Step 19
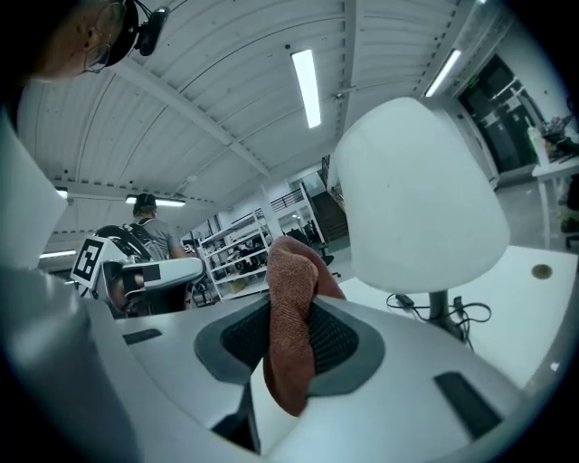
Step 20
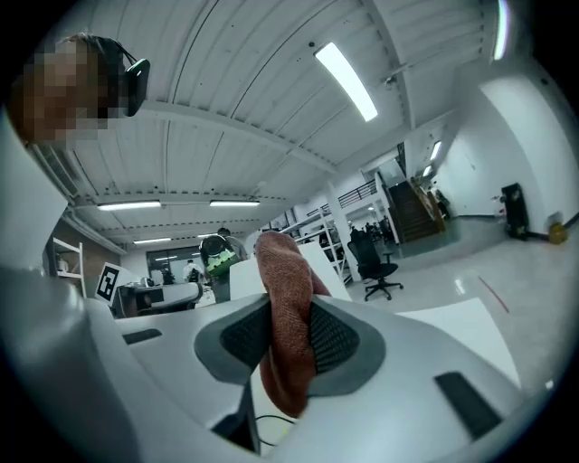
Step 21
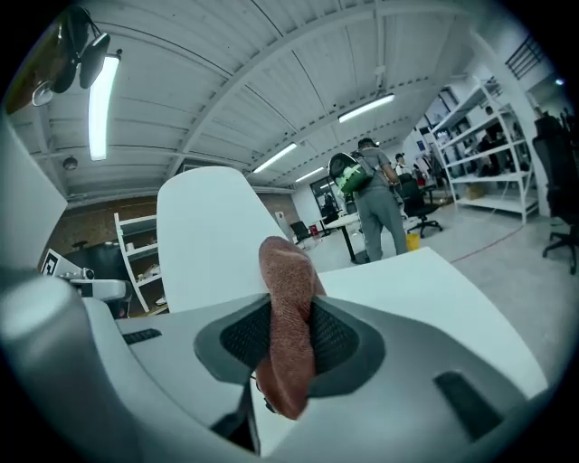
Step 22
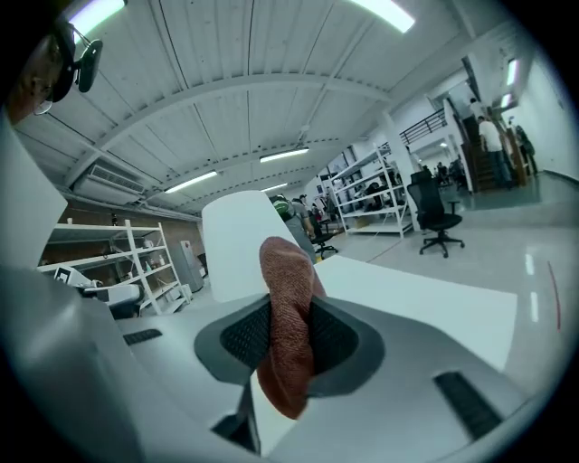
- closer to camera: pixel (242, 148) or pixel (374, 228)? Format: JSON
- {"value": "pixel (242, 148)"}
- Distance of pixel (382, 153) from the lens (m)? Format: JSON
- {"value_m": 2.43}
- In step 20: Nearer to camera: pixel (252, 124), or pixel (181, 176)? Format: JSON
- {"value": "pixel (252, 124)"}
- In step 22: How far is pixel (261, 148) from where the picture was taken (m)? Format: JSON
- {"value_m": 3.03}
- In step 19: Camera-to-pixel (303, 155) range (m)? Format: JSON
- {"value_m": 3.28}
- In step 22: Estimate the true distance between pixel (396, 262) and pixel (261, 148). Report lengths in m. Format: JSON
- {"value_m": 3.62}
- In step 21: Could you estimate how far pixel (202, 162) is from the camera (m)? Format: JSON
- {"value_m": 2.54}
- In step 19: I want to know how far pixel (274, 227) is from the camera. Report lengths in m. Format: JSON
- {"value_m": 3.45}
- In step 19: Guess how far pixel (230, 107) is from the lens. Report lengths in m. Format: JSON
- {"value_m": 1.40}
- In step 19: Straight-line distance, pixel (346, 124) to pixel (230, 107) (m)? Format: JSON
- {"value_m": 2.19}
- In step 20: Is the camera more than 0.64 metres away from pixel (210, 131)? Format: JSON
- {"value": true}
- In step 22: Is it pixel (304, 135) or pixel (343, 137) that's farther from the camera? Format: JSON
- {"value": "pixel (343, 137)"}
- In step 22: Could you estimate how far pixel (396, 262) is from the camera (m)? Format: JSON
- {"value_m": 1.69}
